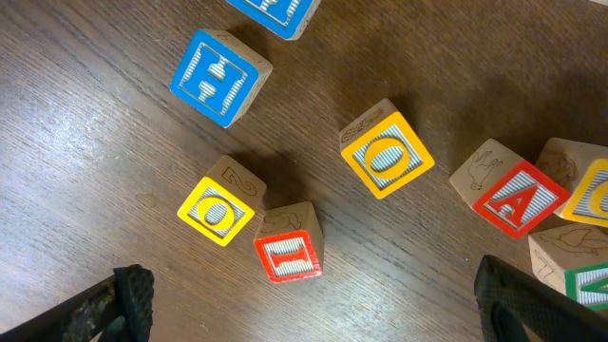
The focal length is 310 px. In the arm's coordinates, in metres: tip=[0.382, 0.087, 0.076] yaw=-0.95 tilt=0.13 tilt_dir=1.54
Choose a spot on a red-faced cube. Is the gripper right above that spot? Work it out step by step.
Red-faced cube: pixel (290, 240)
Going straight down, the gripper lands at: (318, 177)
Gap right in the picture: about -0.012 m
Gap up in the picture: about -0.023 m
Picture right, in the arm's axes = (cos(yaw), sin(yaw)) = (cos(-0.95), sin(-0.95)) = (0.582, -0.813)
Picture up, in the arm's axes = (-sin(yaw), cos(yaw)) = (0.813, 0.582)
Move = gap right * picture right + gap up * picture up = -0.012 * (0.582, -0.813) + (-0.023) * (0.813, 0.582) = (-0.026, -0.004) m
Goal = tip + move = (0.382, 0.087) + (-0.026, -0.004) = (0.356, 0.083) m
Distance to move = sqrt((-0.026)^2 + (-0.004)^2) = 0.026 m
Lined up (within 0.02 m)? 0.026 >= 0.02, so no
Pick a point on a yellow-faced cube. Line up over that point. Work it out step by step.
Yellow-faced cube: pixel (385, 153)
Going straight down, the gripper lands at: (318, 177)
Gap right in the picture: about 0.029 m
Gap up in the picture: about 0.026 m
Picture right, in the arm's axes = (cos(yaw), sin(yaw)) = (cos(-0.95), sin(-0.95)) = (0.582, -0.813)
Picture up, in the arm's axes = (-sin(yaw), cos(yaw)) = (0.813, 0.582)
Move = gap right * picture right + gap up * picture up = 0.029 * (0.582, -0.813) + 0.026 * (0.813, 0.582) = (0.038, -0.008) m
Goal = tip + move = (0.382, 0.087) + (0.038, -0.008) = (0.420, 0.079) m
Distance to move = sqrt(0.038^2 + (-0.008)^2) = 0.039 m
Lined up to begin with (within 0.02 m)? 0.039 >= 0.02, so no
